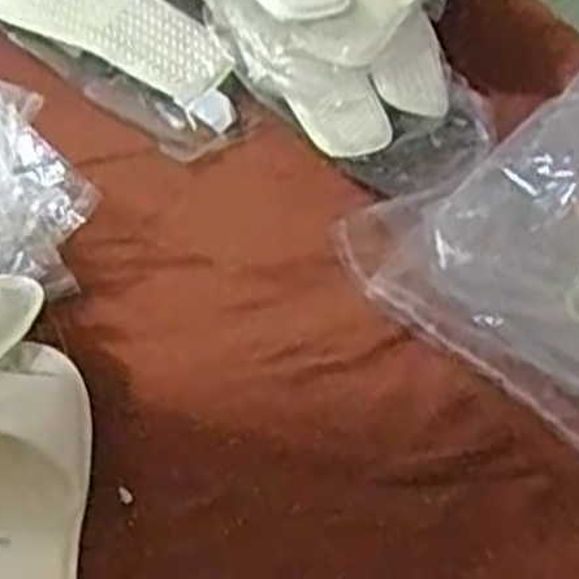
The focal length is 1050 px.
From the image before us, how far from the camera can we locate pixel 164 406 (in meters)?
0.718

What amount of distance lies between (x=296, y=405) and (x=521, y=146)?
0.323 meters

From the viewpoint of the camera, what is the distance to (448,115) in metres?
1.005

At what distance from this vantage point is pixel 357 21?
0.945 m

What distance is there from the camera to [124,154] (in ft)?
3.031

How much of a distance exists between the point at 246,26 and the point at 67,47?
0.616ft

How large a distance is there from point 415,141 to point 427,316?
0.681 ft

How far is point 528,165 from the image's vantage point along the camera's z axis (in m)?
0.860

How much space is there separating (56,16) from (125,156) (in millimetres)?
182

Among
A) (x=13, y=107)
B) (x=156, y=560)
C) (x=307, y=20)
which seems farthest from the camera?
(x=307, y=20)

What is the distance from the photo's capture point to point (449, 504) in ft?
2.327

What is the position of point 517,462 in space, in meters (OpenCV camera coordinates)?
(0.154, 0.119, 0.730)

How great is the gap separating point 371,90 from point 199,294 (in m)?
0.236

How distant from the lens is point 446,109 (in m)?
1.005

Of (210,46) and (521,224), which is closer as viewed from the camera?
(521,224)

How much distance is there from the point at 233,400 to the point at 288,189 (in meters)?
0.235

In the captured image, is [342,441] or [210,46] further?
[210,46]

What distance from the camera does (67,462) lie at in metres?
0.642

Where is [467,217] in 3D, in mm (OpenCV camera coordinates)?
(136, -54, 835)

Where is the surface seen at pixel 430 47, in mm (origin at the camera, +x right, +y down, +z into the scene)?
(126, -220, 993)

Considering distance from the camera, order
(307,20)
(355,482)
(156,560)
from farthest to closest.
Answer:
(307,20) > (355,482) > (156,560)

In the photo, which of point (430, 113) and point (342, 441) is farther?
point (430, 113)

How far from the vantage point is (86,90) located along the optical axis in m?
0.969
